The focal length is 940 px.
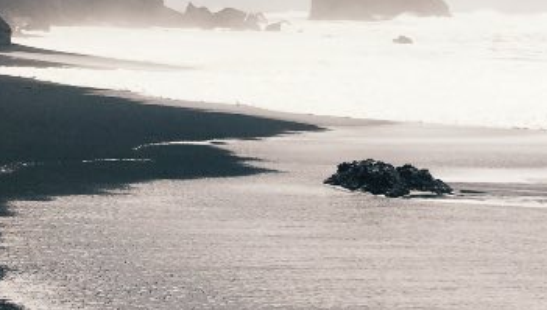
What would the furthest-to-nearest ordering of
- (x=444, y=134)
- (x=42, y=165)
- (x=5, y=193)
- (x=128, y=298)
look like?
(x=444, y=134) → (x=42, y=165) → (x=5, y=193) → (x=128, y=298)

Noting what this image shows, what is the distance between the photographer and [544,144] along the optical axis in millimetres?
16024

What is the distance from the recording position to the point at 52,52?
144 feet

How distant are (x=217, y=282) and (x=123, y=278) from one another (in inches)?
26.7

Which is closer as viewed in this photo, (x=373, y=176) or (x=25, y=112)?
(x=373, y=176)

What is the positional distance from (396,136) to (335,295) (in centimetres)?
1096

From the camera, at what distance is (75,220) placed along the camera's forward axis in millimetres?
8811

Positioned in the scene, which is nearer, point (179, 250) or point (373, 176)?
point (179, 250)

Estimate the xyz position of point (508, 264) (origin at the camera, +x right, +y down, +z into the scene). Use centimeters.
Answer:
(191, 89, 756)

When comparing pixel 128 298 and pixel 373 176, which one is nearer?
pixel 128 298

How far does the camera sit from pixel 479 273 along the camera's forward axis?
285 inches

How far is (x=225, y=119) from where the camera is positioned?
18796 millimetres

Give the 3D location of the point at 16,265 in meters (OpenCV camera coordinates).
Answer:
(-1.91, 0.82, 7.01)

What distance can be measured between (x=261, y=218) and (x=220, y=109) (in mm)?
11544

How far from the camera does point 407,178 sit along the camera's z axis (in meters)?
11.2

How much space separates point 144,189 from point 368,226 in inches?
117

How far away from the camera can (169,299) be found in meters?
6.25

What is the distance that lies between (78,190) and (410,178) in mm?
3861

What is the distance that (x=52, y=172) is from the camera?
1159cm

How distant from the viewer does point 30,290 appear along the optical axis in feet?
20.8

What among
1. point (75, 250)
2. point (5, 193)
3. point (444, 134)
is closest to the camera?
point (75, 250)

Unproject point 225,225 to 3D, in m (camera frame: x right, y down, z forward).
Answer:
(-0.46, 0.67, 8.91)

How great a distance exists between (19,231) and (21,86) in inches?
609
